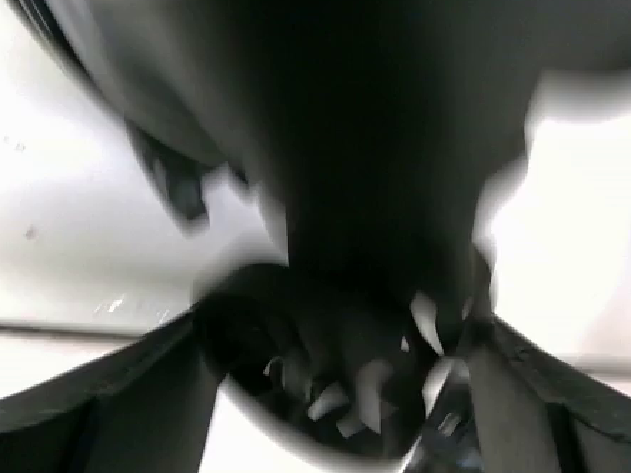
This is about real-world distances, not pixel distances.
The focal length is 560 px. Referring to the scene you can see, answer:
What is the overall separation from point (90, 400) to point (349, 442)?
0.07 m

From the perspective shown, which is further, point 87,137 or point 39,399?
point 87,137

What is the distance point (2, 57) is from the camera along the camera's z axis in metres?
0.23

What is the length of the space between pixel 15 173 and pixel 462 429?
367mm

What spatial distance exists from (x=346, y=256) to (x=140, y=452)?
2.63 inches

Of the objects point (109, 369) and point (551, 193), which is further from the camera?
point (551, 193)

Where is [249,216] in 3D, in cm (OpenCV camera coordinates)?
(-3.5, -1.1, 30.8)

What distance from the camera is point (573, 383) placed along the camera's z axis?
0.09m

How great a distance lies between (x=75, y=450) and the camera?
0.08 meters

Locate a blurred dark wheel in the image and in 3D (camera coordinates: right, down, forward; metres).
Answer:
(338,383), at (0.006, 0.035, 0.133)

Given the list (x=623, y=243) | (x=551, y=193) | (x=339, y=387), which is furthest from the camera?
(x=623, y=243)

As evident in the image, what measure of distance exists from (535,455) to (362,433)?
5.9cm

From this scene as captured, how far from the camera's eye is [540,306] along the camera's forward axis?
0.47 m

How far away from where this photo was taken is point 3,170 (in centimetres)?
24.7

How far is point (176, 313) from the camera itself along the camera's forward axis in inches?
12.05

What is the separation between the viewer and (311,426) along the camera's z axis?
0.447 ft

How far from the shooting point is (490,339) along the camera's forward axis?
11.4 cm

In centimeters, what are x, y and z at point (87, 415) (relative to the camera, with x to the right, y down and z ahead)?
(-3.2, 2.5, 8.1)
